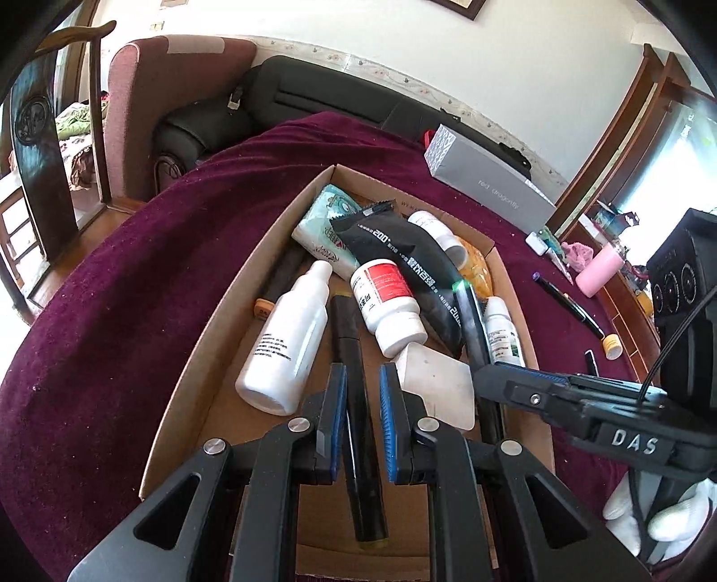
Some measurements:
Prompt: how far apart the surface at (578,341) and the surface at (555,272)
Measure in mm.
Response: about 204 millimetres

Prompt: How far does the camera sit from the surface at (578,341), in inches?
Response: about 13.0 inches

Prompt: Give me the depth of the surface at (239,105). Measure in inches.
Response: about 42.0 inches

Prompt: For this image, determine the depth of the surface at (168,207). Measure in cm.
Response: about 16.5 centimetres

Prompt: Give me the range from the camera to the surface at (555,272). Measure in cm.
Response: about 47.6 centimetres

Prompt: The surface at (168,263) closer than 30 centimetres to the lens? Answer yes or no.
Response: yes

